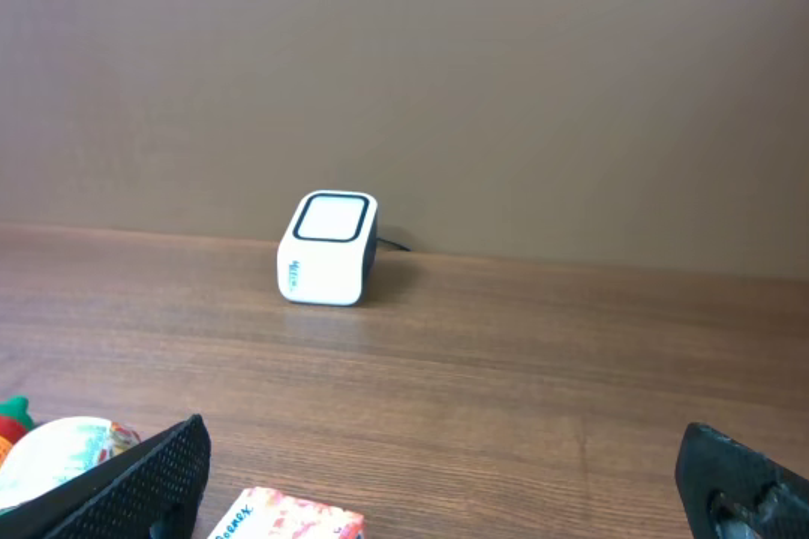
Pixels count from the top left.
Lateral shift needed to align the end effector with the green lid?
0.277m left.
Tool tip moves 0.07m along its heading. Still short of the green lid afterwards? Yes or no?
Yes.
